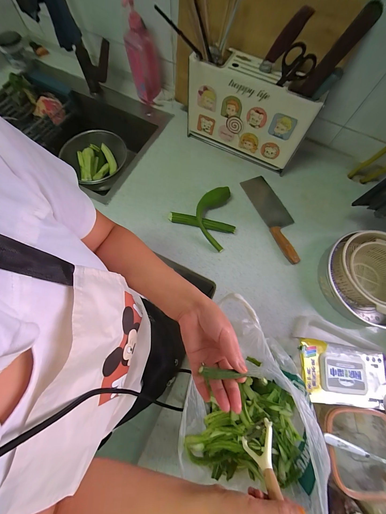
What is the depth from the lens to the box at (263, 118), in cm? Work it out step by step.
Opposite edges: (189, 56), (320, 110)
True size parallel to the image plane ≈ 42.4 cm
Apparent size = sqrt((320 - 189)^2 + (110 - 56)^2) = 142 px
Focal length ≈ 200 px
Depth = focal length * true size / apparent size = 200 * 42.4 / 142 = 59.7 cm
